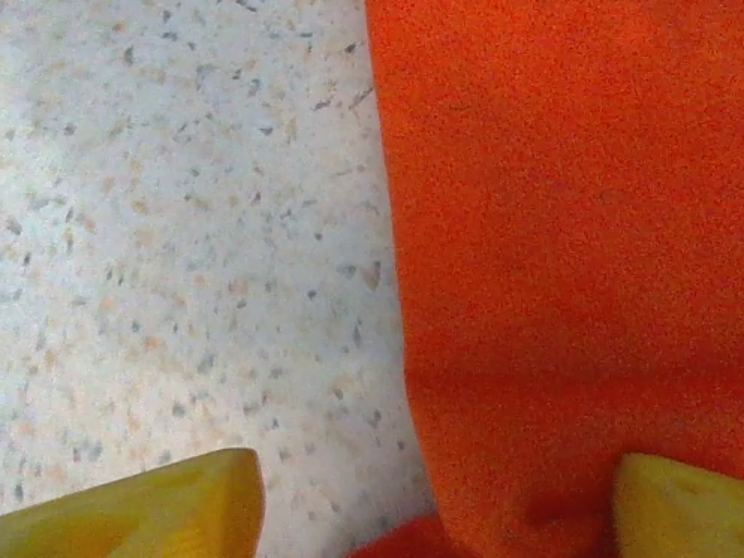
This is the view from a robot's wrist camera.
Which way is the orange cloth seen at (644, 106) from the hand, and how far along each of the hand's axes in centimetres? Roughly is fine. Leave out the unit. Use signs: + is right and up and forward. (4, 5, 5)
